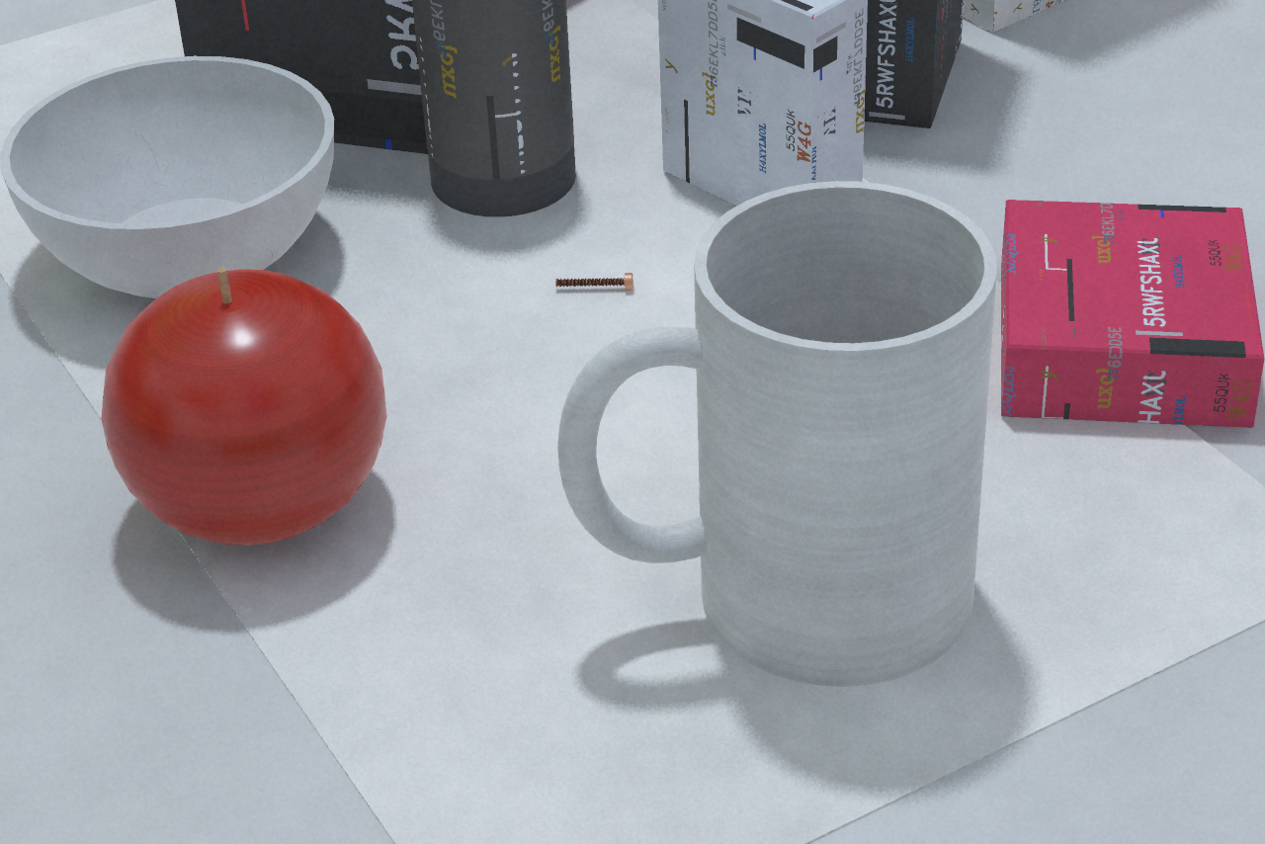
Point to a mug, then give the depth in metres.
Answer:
[820, 429], 0.568 metres

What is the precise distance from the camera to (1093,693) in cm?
61.4

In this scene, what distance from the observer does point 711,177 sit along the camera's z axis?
80.4 cm

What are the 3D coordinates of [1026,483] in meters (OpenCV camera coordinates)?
(0.113, 0.018, 0.682)

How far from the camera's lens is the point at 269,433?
2.059 ft

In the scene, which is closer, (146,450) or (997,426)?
(146,450)

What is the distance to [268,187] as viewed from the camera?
802mm

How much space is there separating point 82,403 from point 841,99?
0.842 ft

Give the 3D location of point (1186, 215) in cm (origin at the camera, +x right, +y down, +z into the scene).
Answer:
(17.2, -6.4, 74.0)

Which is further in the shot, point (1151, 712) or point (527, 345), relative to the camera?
point (527, 345)

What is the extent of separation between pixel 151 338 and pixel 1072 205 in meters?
0.292

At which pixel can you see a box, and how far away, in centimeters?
[1129, 314], 70.0 centimeters

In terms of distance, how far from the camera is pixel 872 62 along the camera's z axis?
827 mm

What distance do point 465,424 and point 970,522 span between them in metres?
0.173

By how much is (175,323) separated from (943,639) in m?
0.221

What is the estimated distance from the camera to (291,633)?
25.31 inches

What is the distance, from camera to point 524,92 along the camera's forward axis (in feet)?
2.545

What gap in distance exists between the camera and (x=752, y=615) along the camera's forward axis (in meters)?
0.616

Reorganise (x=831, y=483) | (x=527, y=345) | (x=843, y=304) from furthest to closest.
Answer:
1. (x=527, y=345)
2. (x=843, y=304)
3. (x=831, y=483)
